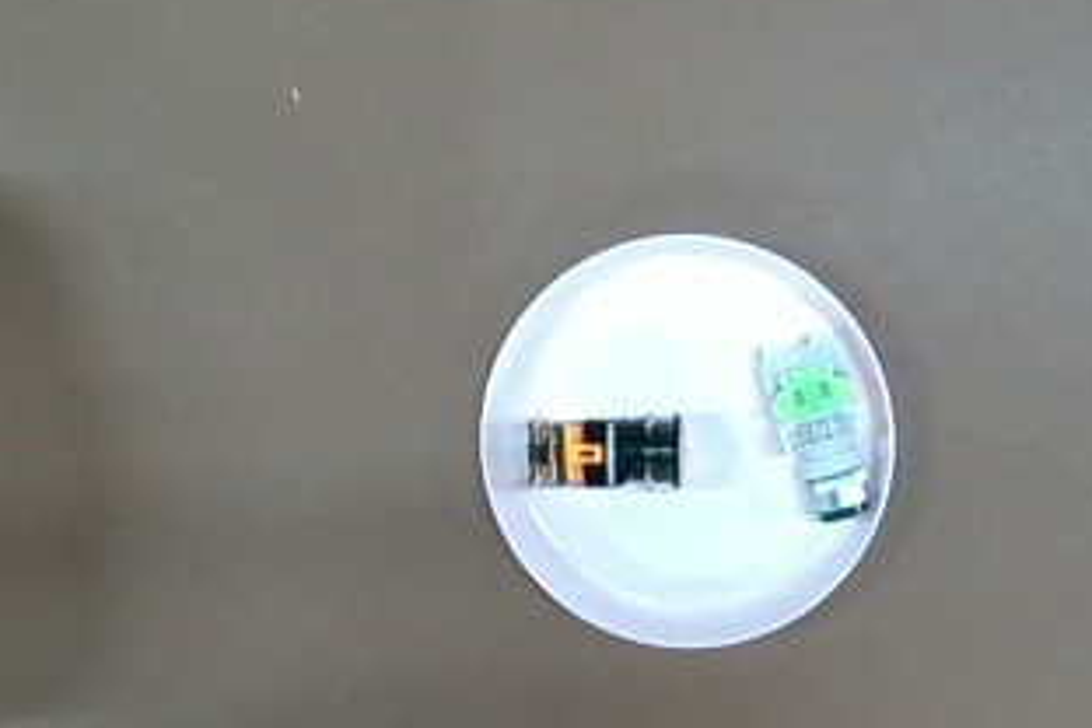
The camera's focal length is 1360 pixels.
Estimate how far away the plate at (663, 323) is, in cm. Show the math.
Physical size ≈ 18.5 cm
Opposite edges: (481, 441), (894, 441)
Size in pixels = 894 - 481 = 413 px
Distance = focal length * physical size / size in pixels = 1360 * 18.5 / 413 = 60.9 cm
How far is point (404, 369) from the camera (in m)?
0.622
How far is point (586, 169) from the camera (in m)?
0.603
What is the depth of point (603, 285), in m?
0.602
